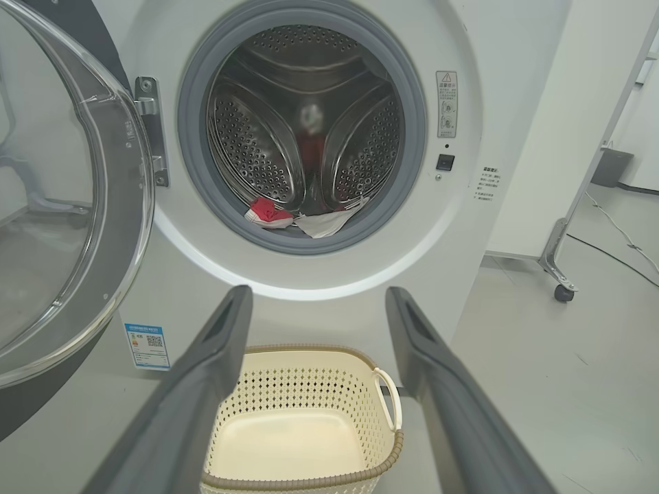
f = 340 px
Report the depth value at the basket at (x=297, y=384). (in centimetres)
57.7

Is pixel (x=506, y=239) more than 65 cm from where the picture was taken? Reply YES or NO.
YES

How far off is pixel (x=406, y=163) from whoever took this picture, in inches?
17.9

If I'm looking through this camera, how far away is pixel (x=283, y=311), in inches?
22.0

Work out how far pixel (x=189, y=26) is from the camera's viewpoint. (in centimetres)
38.5

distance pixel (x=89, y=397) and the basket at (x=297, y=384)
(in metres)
0.347

